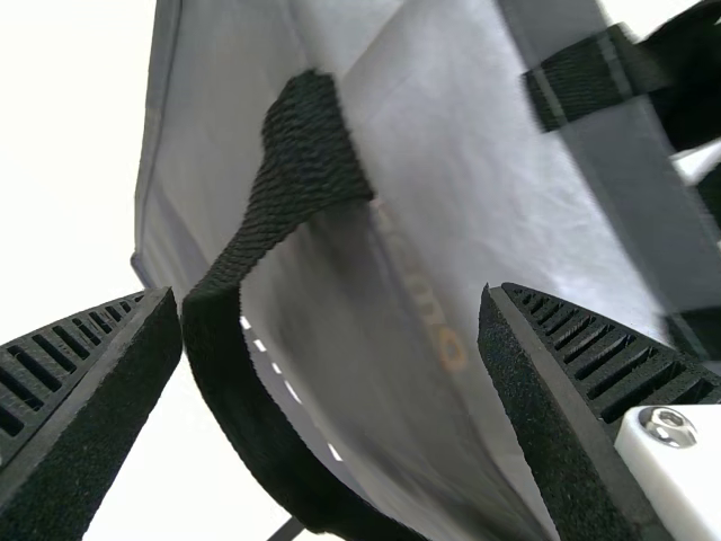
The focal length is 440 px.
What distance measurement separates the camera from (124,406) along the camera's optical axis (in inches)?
3.35

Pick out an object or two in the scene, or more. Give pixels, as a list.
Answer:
- strap (231, 339)

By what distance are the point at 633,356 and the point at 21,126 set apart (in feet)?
1.709

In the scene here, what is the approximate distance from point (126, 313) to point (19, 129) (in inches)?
17.28

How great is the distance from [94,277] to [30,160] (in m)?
0.125

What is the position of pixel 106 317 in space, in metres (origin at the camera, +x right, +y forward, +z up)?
(-0.056, 0.096, -0.010)

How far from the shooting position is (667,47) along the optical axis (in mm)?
169

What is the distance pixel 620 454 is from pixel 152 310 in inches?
3.69

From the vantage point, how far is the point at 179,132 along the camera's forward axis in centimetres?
20.8

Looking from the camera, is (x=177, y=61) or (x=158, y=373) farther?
(x=177, y=61)

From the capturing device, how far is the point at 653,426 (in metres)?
0.061

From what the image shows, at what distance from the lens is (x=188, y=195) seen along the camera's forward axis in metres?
0.234

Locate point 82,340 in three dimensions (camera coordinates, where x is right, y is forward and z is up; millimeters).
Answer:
(-55, 86, -14)

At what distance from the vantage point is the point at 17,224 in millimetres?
390

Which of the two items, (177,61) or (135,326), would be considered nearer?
(135,326)

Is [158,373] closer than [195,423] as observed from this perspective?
Yes

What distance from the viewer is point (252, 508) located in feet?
1.387

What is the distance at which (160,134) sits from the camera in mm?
221
